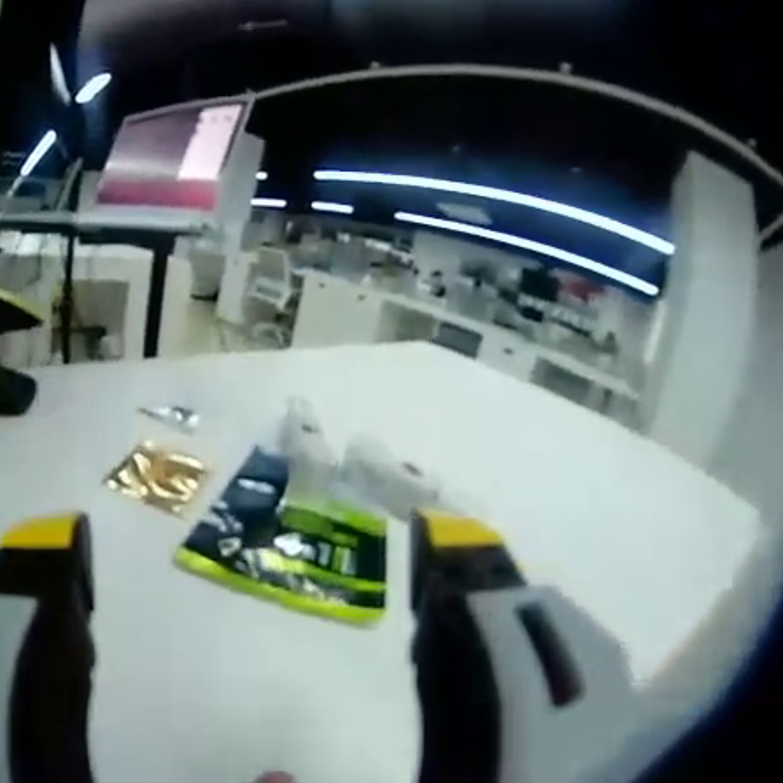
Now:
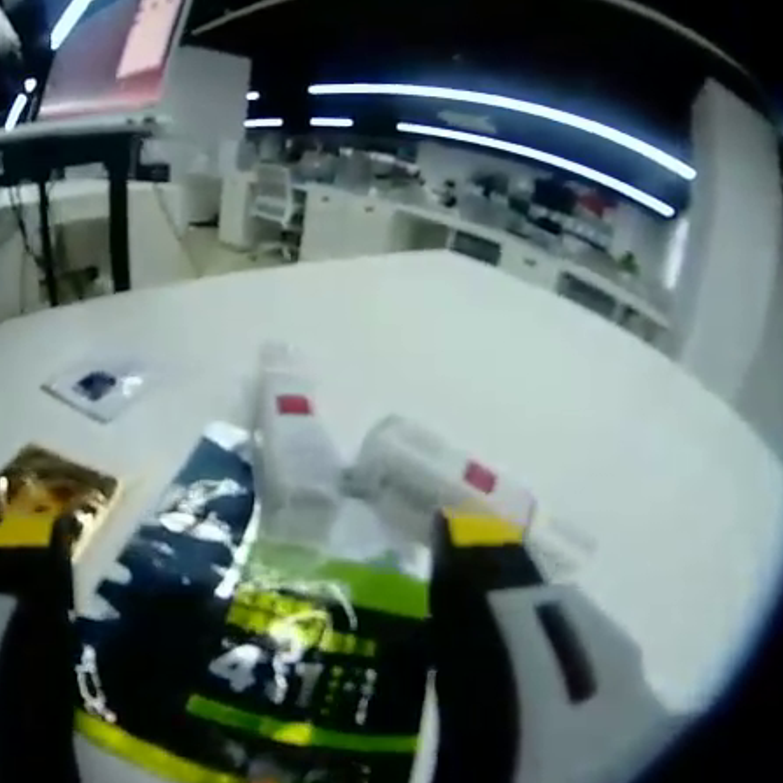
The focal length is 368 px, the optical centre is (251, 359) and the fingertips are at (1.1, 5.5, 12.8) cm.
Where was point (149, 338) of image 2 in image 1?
[207, 391]
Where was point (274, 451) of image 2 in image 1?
[304, 446]
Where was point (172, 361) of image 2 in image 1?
[226, 404]
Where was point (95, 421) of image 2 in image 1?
[183, 431]
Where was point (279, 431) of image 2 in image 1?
[306, 439]
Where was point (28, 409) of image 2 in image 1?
[133, 421]
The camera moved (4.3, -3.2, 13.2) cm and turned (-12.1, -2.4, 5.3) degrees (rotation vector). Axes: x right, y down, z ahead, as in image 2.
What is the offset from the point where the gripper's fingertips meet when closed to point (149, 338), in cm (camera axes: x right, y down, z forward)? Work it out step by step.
Match in image 1: (207, 391)
Lens distortion: small
Corrected for the turn = (207, 391) rotated by (12.1, 2.4, -5.3) degrees = (222, 316)
Disparity in x = 222 − 149 = 73 px
Pixels from centre = 222 − 251 = -29 px
Depth = (focal length × move right − pixels from centre × move ahead) ÷ disparity = (368 × 4.3 − (-29) × 13.2) ÷ 73 = (1582.4 − (-382.8)) ÷ 73 = 1965.2 ÷ 73 = 26.9 cm
Right of the camera ≈ -7.7 cm
Down from the camera ≈ -1.5 cm
From the fingertips = (right, down, depth) − fingertips = (-7.7, -1.5, 26.9) − (1.1, 5.5, 12.8) = (-8.8, -7.0, 14.1) cm
Between the fingers? no
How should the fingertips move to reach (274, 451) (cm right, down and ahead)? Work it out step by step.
Match in image 1: (304, 446)
Lens distortion: small
Corrected for the turn = (304, 446) rotated by (12.1, 2.4, -5.3) degrees = (322, 361)
Disparity in y = 361 − 451 = -90 px
Pixels from centre = 361 − 359 = 2 px
Depth = (focal length × move down − pixels from centre × move ahead) ÷ disparity = (368 × (-3.2) − 2 × 13.2) ÷ (-90) = (-1177.6 − 26.4) ÷ (-90) = -1204 ÷ (-90) = 13.4 cm
Right of the camera = (x − centre x) × depth ÷ focal length = (274 − 251) × 13.4 ÷ 368 = 0.8 cm
Down from the camera = (y − centre y) × depth ÷ focal length = (451 − 359) × 13.4 ÷ 368 = 3.4 cm
From the fingertips = (right, down, depth) − fingertips = (0.8, 3.4, 13.4) − (1.1, 5.5, 12.8) = (-0.3, -2.1, 0.6) cm
Between the fingers? no
